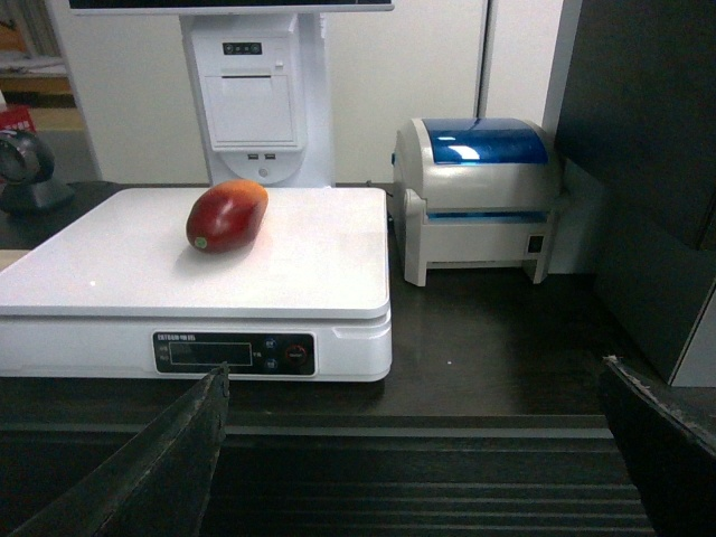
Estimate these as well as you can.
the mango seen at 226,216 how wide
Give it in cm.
6.3 centimeters
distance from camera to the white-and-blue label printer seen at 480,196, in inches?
19.2 inches
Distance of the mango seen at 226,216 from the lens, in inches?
15.9 inches
